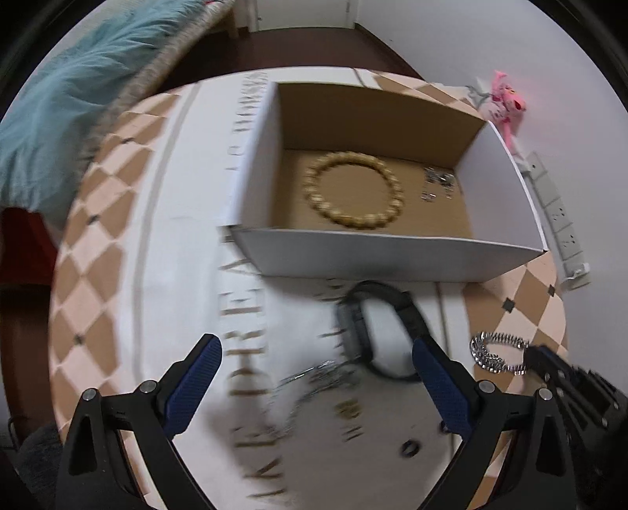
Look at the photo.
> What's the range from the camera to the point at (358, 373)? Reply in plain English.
The point at (358, 373) lies at roughly 141 mm from the camera.
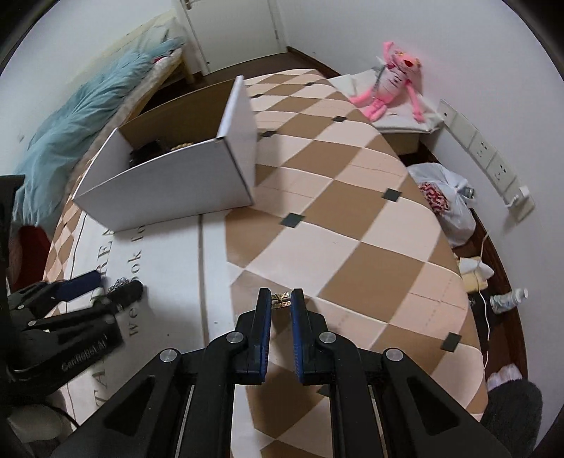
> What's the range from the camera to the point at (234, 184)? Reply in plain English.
The point at (234, 184) lies at roughly 154 mm from the camera.
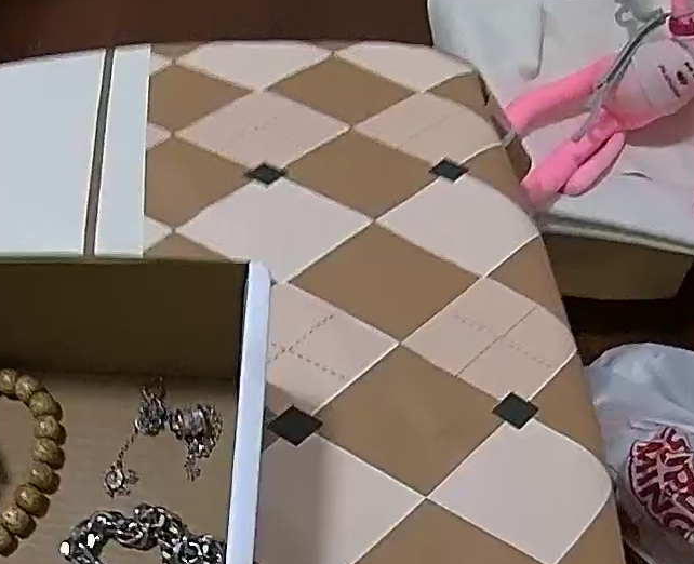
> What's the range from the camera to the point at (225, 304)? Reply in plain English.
The point at (225, 304) lies at roughly 197 mm from the camera.
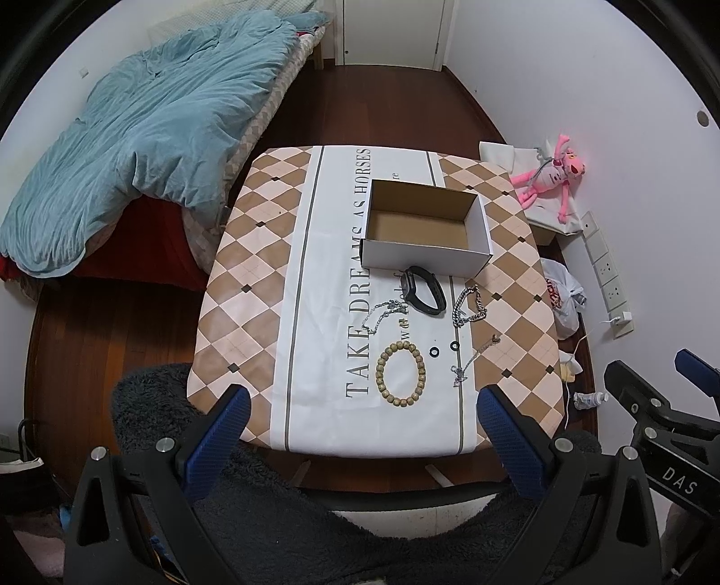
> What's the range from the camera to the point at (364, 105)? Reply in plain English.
The point at (364, 105) lies at roughly 1380 mm from the camera.
